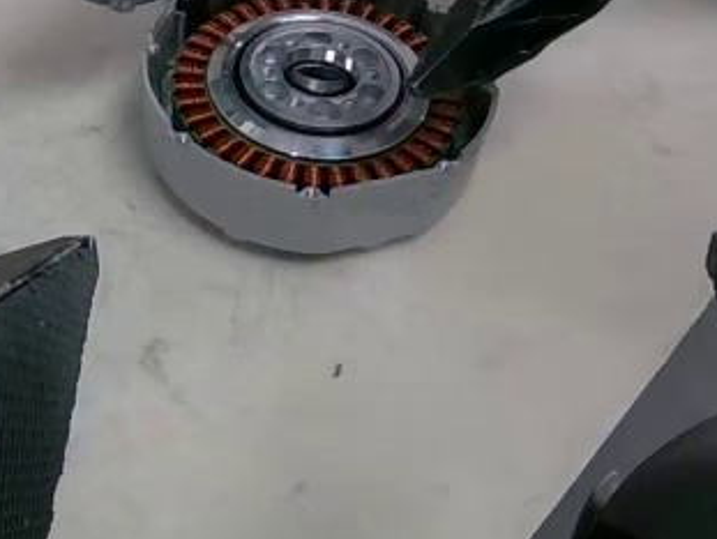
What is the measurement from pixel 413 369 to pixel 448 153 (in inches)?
2.13

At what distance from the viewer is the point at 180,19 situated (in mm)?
232

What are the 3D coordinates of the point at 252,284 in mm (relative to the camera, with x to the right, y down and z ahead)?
(-26, 4, 222)

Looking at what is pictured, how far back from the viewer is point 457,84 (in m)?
0.198

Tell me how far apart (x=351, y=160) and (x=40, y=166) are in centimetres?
8.4

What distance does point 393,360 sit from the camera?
215mm

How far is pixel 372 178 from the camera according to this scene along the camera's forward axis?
216mm

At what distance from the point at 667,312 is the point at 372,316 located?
0.242ft

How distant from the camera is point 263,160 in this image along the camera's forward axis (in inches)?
8.44

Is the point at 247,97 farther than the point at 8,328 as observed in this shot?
Yes

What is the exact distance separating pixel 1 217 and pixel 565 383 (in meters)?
0.143

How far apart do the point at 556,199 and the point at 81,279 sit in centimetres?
17.4

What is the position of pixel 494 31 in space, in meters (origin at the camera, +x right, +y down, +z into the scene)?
(0.028, -0.049, 0.187)

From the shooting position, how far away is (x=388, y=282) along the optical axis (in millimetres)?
227

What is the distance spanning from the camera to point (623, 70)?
11.39 inches

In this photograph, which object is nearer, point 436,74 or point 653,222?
point 436,74

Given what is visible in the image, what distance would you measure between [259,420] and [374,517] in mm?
32

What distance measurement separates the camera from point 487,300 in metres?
0.228

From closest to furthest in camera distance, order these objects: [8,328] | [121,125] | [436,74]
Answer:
[8,328], [436,74], [121,125]

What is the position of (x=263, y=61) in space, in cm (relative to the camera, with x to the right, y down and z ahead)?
(-2.4, -5.3, 23.0)

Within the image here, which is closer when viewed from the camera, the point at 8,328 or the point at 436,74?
the point at 8,328

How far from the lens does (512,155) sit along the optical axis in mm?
260

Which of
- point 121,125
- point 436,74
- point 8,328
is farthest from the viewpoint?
point 121,125
